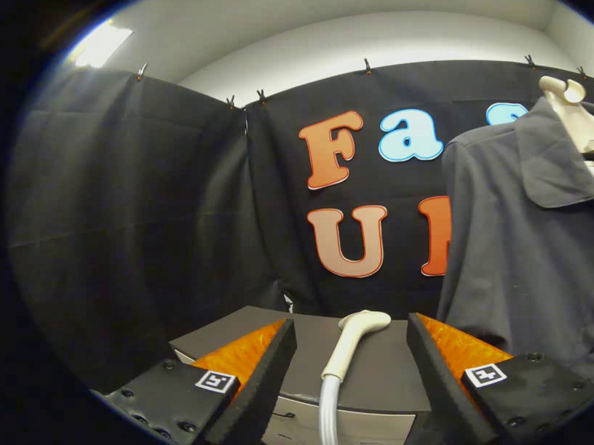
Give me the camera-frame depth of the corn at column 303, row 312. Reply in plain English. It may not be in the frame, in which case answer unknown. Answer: unknown
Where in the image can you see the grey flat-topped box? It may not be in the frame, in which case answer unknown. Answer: column 379, row 377
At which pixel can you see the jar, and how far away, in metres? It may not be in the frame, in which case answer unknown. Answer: unknown
